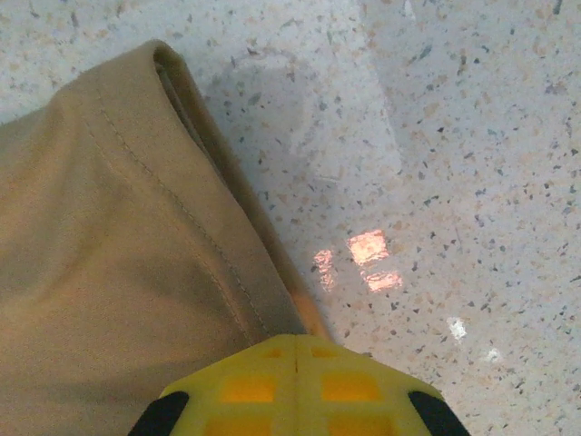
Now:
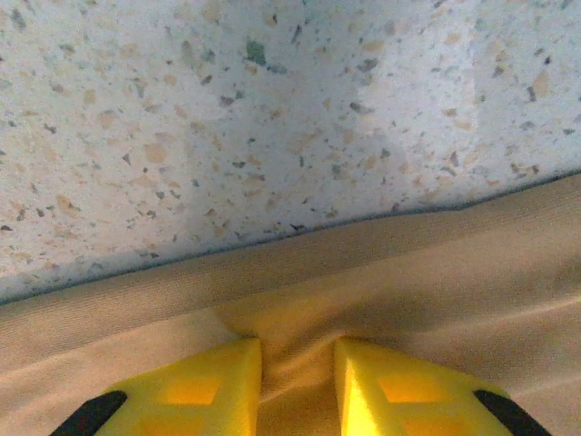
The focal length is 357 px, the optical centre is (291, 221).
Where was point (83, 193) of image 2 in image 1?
out of view
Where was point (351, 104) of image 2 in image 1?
out of view
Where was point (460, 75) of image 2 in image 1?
[30, 88]
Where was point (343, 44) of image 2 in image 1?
out of view
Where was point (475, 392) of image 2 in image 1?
on the gripper
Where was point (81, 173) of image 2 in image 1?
out of view
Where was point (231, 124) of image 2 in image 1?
out of view
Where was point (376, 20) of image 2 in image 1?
out of view
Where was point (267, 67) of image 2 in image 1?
out of view
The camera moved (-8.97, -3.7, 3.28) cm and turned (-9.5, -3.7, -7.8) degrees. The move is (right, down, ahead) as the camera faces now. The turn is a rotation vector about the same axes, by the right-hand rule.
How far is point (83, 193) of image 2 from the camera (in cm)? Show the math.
In image 1: out of view, so can't triangulate
Depth ≈ 7.3 cm
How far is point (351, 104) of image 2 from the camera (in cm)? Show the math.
In image 1: out of view, so can't triangulate
Depth ≈ 6.4 cm
